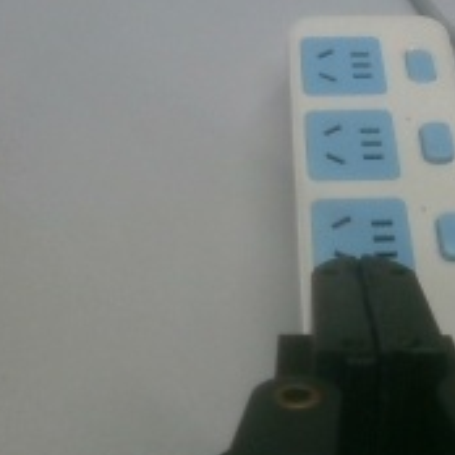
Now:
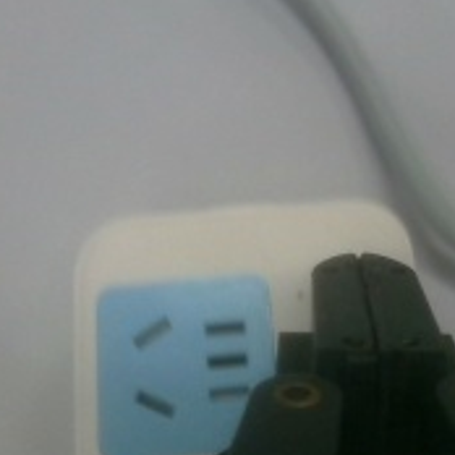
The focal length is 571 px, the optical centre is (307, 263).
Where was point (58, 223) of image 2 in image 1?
[260, 50]
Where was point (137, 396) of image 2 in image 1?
[319, 74]
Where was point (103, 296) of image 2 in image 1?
[302, 40]
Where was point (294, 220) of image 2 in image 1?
[391, 21]
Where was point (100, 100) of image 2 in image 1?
[280, 2]
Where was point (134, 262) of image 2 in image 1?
[316, 30]
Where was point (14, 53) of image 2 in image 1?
out of view
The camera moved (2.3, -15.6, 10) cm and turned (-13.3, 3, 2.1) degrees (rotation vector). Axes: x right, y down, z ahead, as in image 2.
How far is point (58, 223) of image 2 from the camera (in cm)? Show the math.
Same point in image 1: (260, 50)
Lens distortion: small
With the camera's turn undone = (260, 50) rotated by (13.3, -3, -2.1) degrees = (210, -118)
Parallax in y = -118 - 223 = -341 px
Pixels from centre = -118 - 263 = -381 px
Depth = (focal length × move down - pixels from centre × move ahead) / parallax = (571 × (-15.6) - (-381) × 10) / (-341) = (-8907.6 - (-3810)) / (-341) = -5097.6 / (-341) = 14.9 cm
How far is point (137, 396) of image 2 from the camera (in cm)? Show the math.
Same point in image 1: (319, 74)
Lens distortion: small
With the camera's turn undone = (319, 74) rotated by (13.3, -3, -2.1) degrees = (278, -88)
Parallax in y = -88 - 396 = -484 px
Pixels from centre = -88 - 263 = -351 px
Depth = (focal length × move down - pixels from centre × move ahead) / parallax = (571 × (-15.6) - (-351) × 10) / (-484) = (-8907.6 - (-3510)) / (-484) = -5397.6 / (-484) = 11.2 cm
